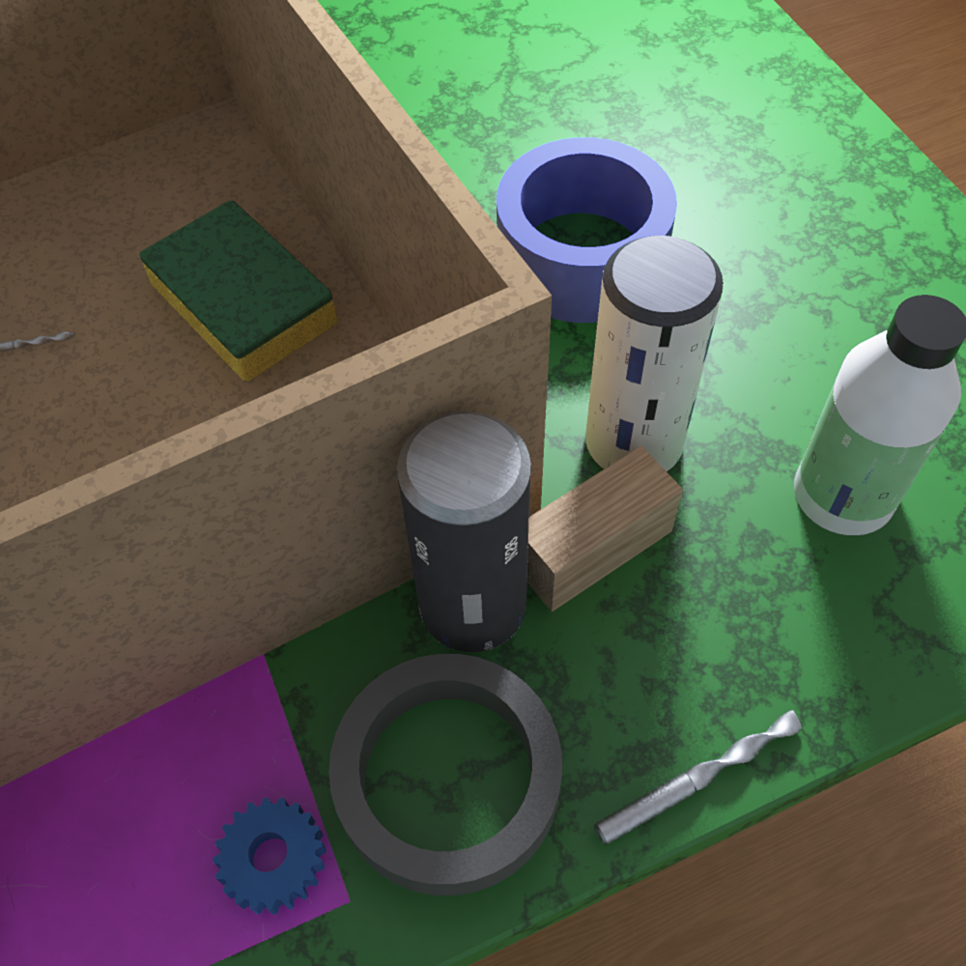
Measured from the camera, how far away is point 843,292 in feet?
2.105

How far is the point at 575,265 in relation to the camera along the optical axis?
1.945 feet

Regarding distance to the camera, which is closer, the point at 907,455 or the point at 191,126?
the point at 907,455

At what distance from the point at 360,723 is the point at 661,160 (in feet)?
1.387

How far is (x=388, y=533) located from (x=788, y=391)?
0.250 meters

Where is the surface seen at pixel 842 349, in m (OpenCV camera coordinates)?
(0.206, -0.077, 0.619)

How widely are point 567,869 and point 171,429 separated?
0.314m

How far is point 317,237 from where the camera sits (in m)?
0.670

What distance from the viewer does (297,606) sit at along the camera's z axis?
0.507 metres

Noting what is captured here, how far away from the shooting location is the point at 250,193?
69.1cm

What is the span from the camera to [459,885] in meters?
0.450

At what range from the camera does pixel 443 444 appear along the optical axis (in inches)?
16.87

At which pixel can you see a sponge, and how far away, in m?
(240,289), 0.612 m

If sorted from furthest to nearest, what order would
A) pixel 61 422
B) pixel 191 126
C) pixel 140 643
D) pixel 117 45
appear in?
1. pixel 191 126
2. pixel 117 45
3. pixel 61 422
4. pixel 140 643

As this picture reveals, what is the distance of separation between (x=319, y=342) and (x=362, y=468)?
200mm

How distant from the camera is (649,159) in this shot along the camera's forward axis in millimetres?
635

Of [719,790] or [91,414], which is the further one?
[91,414]

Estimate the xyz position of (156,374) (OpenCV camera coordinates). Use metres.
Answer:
(-0.187, -0.062, 0.616)
